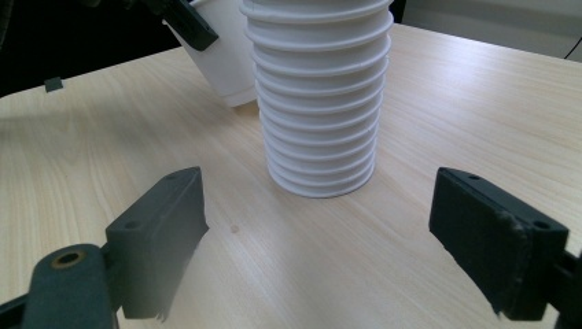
Query: Compare the point at (457, 235) with the point at (335, 306): which one is closer to the camera?
Result: The point at (457, 235)
Query: How far away does the point at (103, 177) sit from the point where this was shot in mm? Roughly is fine.
Result: Around 256 mm
Query: Now determine: the point at (560, 214) or the point at (396, 52), which is farther from the camera?
Result: The point at (396, 52)
Query: What's the distance from my viewpoint to the point at (126, 73) in mm? Roughly is fine.
Result: Around 437 mm
Query: Is the point at (327, 117) less than 96 mm away from where the picture was taken?
Result: No
Query: What is the true 3D distance from the point at (335, 306) to the point at (126, 73) in mm? Roughly is fine.
Result: Around 439 mm
Query: Tell me how far it is between the point at (327, 117) and the point at (457, 235). Measure in mm. Roughly is fine.
Result: Around 105 mm
